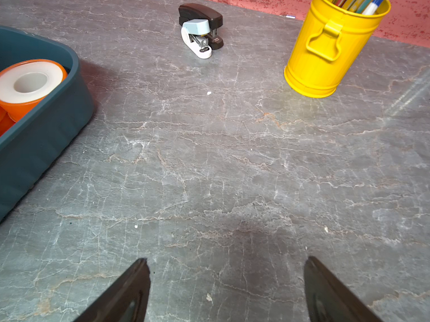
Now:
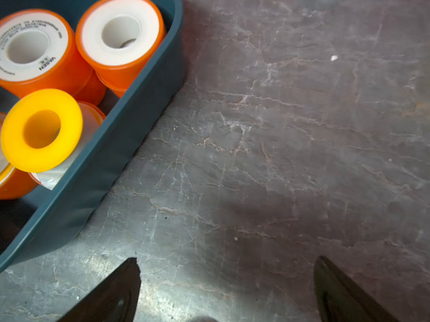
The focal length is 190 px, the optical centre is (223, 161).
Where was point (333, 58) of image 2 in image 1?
[208, 93]
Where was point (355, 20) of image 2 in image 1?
[221, 71]
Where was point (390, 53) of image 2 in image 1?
[245, 87]
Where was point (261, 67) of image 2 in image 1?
[157, 103]
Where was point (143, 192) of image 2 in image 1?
[49, 206]
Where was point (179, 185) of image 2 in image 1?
[85, 194]
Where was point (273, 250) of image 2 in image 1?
[168, 228]
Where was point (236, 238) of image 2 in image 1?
[136, 226]
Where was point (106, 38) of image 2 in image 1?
[17, 87]
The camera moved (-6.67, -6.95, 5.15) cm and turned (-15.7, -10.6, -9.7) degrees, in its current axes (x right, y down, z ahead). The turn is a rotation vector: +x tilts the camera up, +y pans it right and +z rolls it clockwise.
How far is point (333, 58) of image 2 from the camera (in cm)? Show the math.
Same point in image 1: (208, 93)
Lens distortion: small, but non-square pixels can throw off triangulation
Estimated depth: about 20.4 cm
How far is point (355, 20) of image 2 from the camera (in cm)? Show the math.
Same point in image 1: (221, 71)
Lens distortion: small, but non-square pixels can throw off triangulation
Estimated depth: about 21.4 cm
